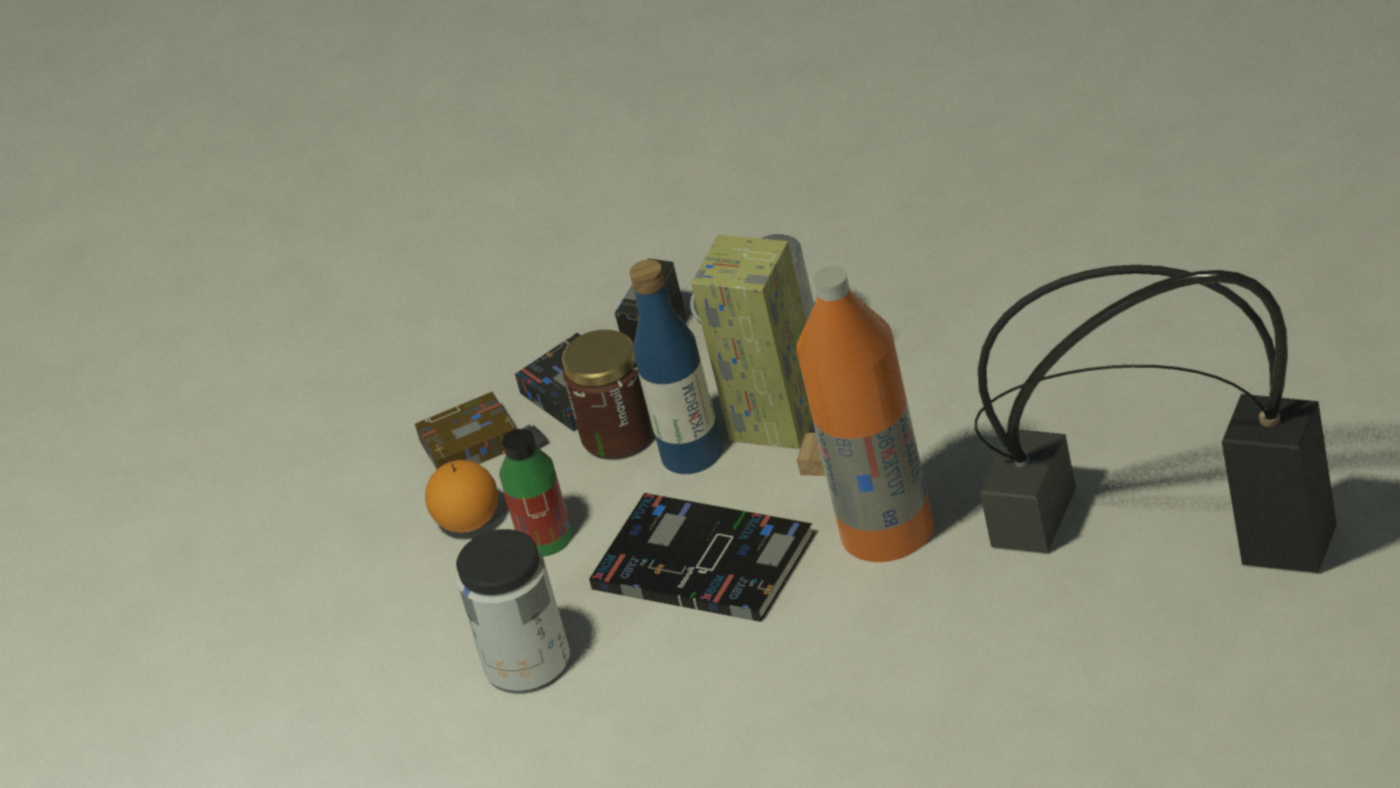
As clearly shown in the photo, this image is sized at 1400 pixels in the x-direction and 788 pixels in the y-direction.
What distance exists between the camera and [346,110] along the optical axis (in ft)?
18.15

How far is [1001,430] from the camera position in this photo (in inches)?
187.76

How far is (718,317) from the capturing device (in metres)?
4.91

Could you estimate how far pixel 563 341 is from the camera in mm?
5133

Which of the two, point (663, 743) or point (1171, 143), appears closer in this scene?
point (663, 743)

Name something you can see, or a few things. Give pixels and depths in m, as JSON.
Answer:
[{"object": "bottle", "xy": [672, 378], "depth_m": 4.914}, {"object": "jar", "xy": [511, 610], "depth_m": 4.738}]

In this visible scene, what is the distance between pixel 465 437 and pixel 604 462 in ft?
0.46

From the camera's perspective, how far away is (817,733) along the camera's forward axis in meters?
4.70

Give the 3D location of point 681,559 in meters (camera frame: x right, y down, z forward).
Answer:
(-0.017, 0.154, 4.883)

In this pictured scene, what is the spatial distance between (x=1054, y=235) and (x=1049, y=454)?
40.8 centimetres

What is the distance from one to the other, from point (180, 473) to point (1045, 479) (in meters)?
0.89

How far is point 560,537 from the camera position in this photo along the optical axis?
4936 millimetres

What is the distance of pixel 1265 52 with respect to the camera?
5312 millimetres

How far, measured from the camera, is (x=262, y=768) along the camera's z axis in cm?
479.7

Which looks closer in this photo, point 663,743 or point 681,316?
point 663,743

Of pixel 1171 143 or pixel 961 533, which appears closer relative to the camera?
pixel 961 533

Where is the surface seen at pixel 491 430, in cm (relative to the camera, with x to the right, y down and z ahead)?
(-20.1, 3.5, 505.5)

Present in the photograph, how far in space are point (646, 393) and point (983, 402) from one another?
0.37 metres
